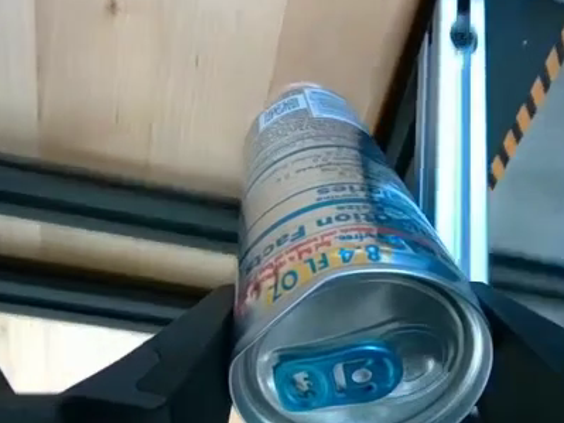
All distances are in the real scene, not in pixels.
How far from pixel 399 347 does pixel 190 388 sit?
37mm

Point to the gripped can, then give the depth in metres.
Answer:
(342,270), 0.076 metres

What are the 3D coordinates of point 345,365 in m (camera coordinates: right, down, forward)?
(0.011, 0.027, 0.080)

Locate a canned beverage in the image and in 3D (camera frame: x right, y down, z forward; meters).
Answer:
[348,334], at (0.012, 0.022, 0.081)

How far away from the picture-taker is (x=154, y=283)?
23.4cm

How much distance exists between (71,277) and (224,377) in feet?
0.570

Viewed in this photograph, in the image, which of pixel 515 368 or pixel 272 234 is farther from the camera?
pixel 272 234

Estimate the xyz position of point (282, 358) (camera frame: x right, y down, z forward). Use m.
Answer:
(0.000, 0.026, 0.081)

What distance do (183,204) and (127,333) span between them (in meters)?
0.079

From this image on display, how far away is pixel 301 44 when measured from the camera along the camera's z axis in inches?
7.44

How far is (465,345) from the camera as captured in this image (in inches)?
3.15

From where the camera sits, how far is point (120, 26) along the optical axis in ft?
0.602

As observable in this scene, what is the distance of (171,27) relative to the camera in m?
0.184

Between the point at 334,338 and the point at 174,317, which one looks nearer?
the point at 334,338

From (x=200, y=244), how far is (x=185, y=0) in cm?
10.2

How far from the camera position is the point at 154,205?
207 mm

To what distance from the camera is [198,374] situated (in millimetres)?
70

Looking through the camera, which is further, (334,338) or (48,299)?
(48,299)

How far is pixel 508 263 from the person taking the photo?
22.8 cm
